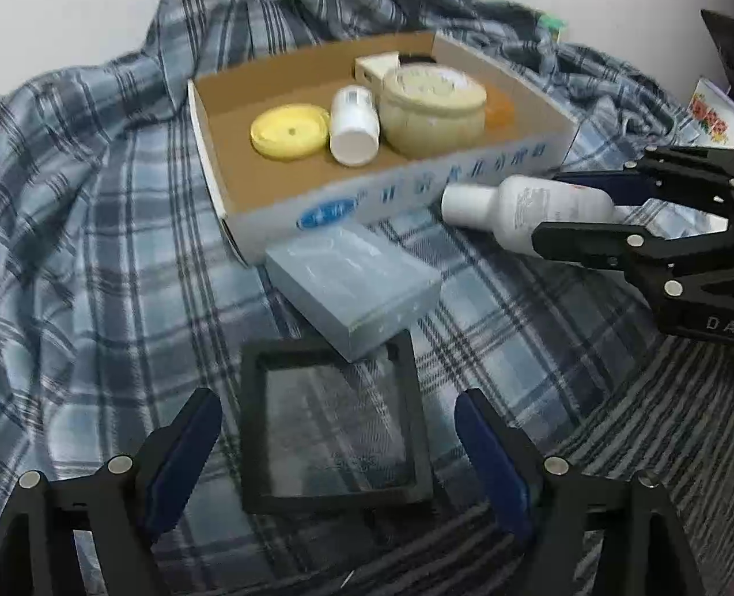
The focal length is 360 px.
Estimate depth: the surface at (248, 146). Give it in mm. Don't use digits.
two hundred thirty millimetres

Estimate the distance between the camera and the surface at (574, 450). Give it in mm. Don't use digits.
one hundred fifteen millimetres

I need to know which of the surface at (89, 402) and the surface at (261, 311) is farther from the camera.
the surface at (261, 311)

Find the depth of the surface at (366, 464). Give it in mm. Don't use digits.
one hundred thirty-three millimetres

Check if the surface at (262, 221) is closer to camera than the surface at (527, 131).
yes

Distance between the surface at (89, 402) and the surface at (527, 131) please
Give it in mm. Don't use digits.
three hundred thirty-four millimetres

